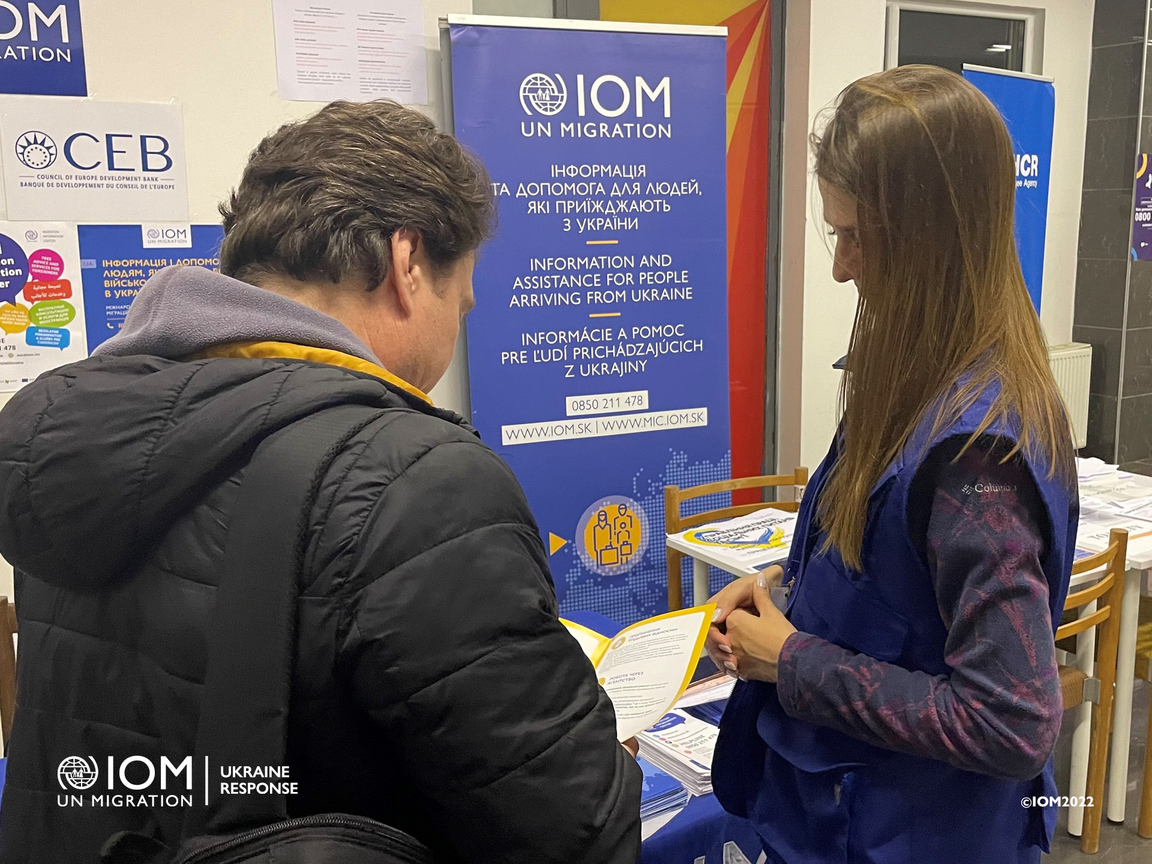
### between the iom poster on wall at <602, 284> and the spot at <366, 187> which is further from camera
iom poster on wall at <602, 284>

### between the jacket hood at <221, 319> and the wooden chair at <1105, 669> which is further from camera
wooden chair

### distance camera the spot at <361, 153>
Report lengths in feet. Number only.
4.4

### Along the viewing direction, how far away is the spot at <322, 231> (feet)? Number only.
4.4

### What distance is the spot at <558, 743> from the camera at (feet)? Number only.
3.9

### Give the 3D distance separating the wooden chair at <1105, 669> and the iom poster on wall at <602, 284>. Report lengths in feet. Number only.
5.2

